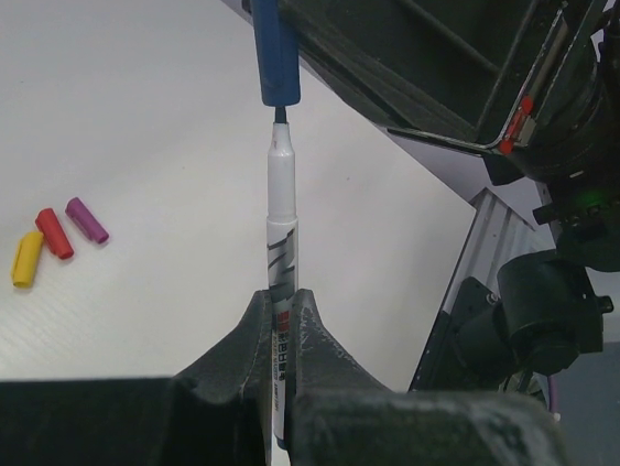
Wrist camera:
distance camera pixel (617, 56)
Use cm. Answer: It's about 19.7 cm away.
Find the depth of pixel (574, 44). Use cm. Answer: Its depth is about 14.4 cm.
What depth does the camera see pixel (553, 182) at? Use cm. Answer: About 24.1 cm.
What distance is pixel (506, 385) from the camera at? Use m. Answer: Roughly 0.442 m.
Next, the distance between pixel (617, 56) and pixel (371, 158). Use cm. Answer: It comes to 37.9 cm.
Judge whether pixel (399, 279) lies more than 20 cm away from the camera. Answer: yep
